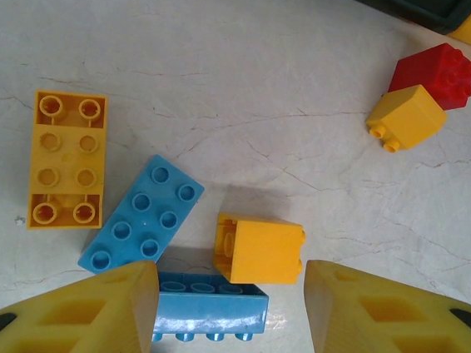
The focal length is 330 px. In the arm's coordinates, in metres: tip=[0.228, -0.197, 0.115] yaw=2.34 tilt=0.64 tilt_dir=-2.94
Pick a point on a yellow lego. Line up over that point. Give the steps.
Yellow lego: at (258, 250)
Spot straight below the gripper: (172, 235)
Error right in the image ≈ 0.042 m
Error up in the image ≈ -0.009 m
Image right, in the arm's axes = (cos(yaw), sin(yaw)) = (cos(2.34), sin(2.34)) = (-0.696, 0.718)
Image up, in the arm's axes = (-sin(yaw), cos(yaw)) = (-0.718, -0.696)
Move = error right × image right + error up × image up = 0.042 × (-0.696, 0.718) + (-0.009) × (-0.718, -0.696) = (-0.023, 0.036) m
Goal = tip + move = (0.228, -0.197) + (-0.023, 0.036) = (0.205, -0.161) m
Length of the move = √((-0.023)² + 0.036²) = 0.043 m
Lined up to begin with (within 0.02 m)? 0.043 ≥ 0.02, so no
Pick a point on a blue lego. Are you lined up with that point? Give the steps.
Blue lego: at (163, 195)
Spot straight below the gripper: (172, 235)
Error right in the image ≈ -0.004 m
Error up in the image ≈ 0.020 m
Image right, in the arm's axes = (cos(yaw), sin(yaw)) = (cos(2.34), sin(2.34)) = (-0.696, 0.718)
Image up, in the arm's axes = (-sin(yaw), cos(yaw)) = (-0.718, -0.696)
Move = error right × image right + error up × image up = -0.004 × (-0.696, 0.718) + 0.020 × (-0.718, -0.696) = (-0.012, -0.017) m
Goal = tip + move = (0.228, -0.197) + (-0.012, -0.017) = (0.216, -0.214) m
Length of the move = √((-0.012)² + (-0.017)²) = 0.021 m
Lined up (within 0.02 m)? 0.021 ≥ 0.02, so no
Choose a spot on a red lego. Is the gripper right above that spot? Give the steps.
Red lego: at (441, 68)
Spot straight below the gripper: (172, 235)
Error right in the image ≈ 0.166 m
Error up in the image ≈ 0.097 m
Image right, in the arm's axes = (cos(yaw), sin(yaw)) = (cos(2.34), sin(2.34)) = (-0.696, 0.718)
Image up, in the arm's axes = (-sin(yaw), cos(yaw)) = (-0.718, -0.696)
Move = error right × image right + error up × image up = 0.166 × (-0.696, 0.718) + 0.097 × (-0.718, -0.696) = (-0.185, 0.052) m
Goal = tip + move = (0.228, -0.197) + (-0.185, 0.052) = (0.043, -0.145) m
Length of the move = √((-0.185)² + 0.052²) = 0.192 m
Lined up (within 0.02 m)? 0.192 ≥ 0.02, so no
